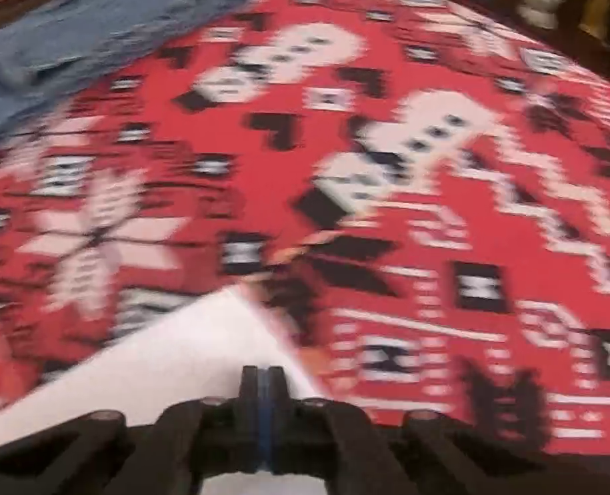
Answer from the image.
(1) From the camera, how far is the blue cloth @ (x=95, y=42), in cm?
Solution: 32.4
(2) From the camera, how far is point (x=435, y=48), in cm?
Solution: 32.6
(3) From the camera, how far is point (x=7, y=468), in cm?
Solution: 6.1
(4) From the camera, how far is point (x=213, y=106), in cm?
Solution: 30.3
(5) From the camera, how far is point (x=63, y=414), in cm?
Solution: 16.5
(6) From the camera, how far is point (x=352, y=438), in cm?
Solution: 8.3
